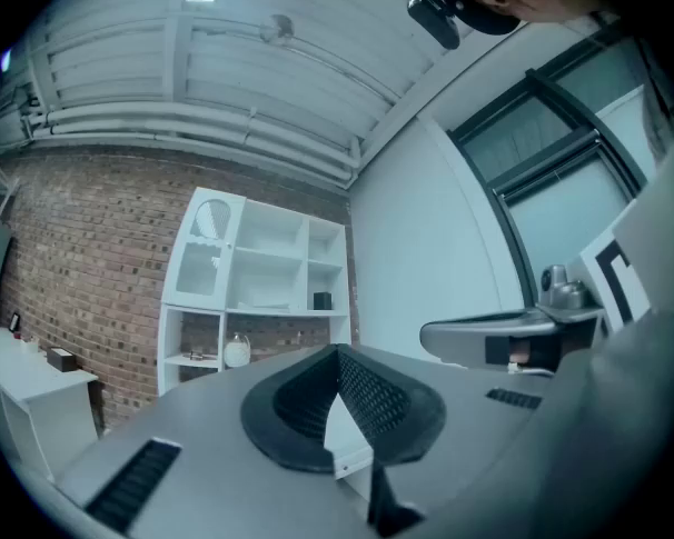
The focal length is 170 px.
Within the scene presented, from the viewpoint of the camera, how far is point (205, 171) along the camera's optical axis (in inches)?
41.08

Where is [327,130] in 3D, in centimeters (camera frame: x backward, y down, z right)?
(-133.0, -134.1, -8.5)

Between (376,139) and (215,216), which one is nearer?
(215,216)

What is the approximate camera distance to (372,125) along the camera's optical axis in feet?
4.23

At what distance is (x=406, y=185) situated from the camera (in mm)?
1148

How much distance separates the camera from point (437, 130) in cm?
88.4

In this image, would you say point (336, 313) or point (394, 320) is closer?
point (336, 313)

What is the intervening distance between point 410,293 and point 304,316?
2.235 feet

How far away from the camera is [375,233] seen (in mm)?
1394

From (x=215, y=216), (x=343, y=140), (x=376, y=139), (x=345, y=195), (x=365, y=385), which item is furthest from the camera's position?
(x=345, y=195)

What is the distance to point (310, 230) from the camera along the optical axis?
1.20m

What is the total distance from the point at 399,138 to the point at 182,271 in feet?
6.07

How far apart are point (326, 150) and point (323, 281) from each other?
1048 mm

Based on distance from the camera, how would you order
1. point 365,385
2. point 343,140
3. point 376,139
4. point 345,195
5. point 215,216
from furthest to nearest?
point 345,195, point 343,140, point 376,139, point 215,216, point 365,385

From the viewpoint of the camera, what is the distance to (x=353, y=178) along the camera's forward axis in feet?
4.84

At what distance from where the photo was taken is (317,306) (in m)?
1.02

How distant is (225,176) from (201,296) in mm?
1085

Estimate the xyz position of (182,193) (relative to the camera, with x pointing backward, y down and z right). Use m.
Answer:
(-0.917, -0.557, -1.154)

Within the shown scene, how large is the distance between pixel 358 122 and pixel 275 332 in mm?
1923

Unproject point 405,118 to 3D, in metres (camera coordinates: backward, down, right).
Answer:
(-1.058, -1.267, 0.586)

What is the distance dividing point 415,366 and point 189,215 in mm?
1049

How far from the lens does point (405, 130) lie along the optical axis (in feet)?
3.81
